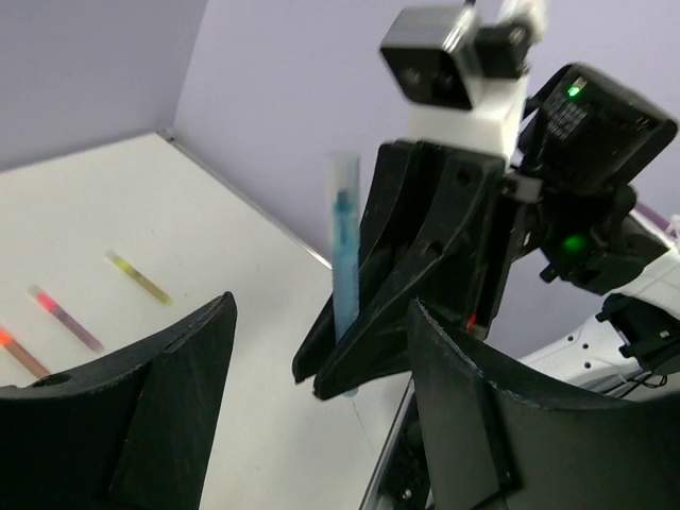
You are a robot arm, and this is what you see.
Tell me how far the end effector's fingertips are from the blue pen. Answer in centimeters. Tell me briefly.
I'd put it at 5.2 centimeters.
